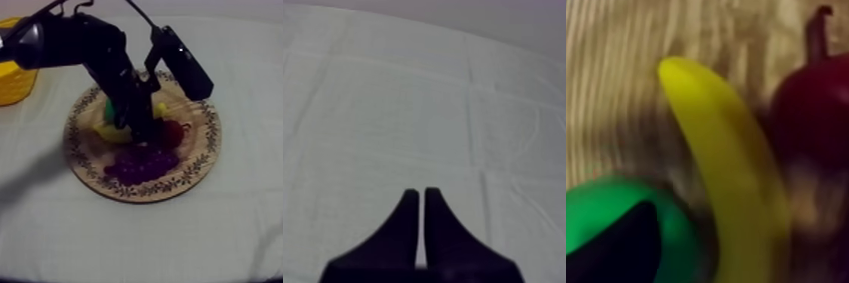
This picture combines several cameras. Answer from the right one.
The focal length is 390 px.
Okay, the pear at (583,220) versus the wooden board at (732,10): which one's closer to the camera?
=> the pear
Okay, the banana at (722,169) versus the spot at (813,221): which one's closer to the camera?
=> the banana at (722,169)
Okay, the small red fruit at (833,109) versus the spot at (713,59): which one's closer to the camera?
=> the small red fruit at (833,109)
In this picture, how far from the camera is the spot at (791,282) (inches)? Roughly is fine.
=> about 8 in
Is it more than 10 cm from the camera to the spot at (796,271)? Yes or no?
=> yes
